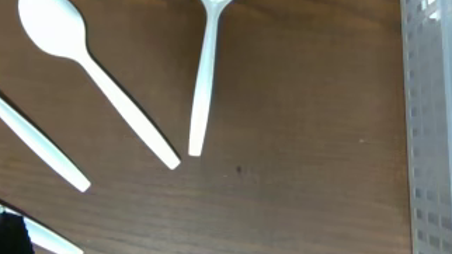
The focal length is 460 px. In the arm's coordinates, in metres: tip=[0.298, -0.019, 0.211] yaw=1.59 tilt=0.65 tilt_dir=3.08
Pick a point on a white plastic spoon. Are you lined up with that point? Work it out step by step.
White plastic spoon: at (48, 14)
Spot straight below the gripper: (215, 190)
Offset right in the image ≈ -0.121 m
Offset up in the image ≈ 0.120 m
Image right, in the arm's axes = (cos(yaw), sin(yaw)) = (cos(1.59), sin(1.59)) = (-0.019, 1.000)
Image up, in the arm's axes = (-sin(yaw), cos(yaw)) = (-1.000, -0.019)
Move = offset right × image right + offset up × image up = -0.121 × (-0.019, 1.000) + 0.120 × (-1.000, -0.019) = (-0.118, -0.123) m
New position = tip + move = (0.298, -0.019) + (-0.118, -0.123) = (0.180, -0.142) m
Distance to move = √((-0.118)² + (-0.123)²) = 0.170 m
Lined up (within 0.02 m)? 0.170 ≥ 0.02, so no
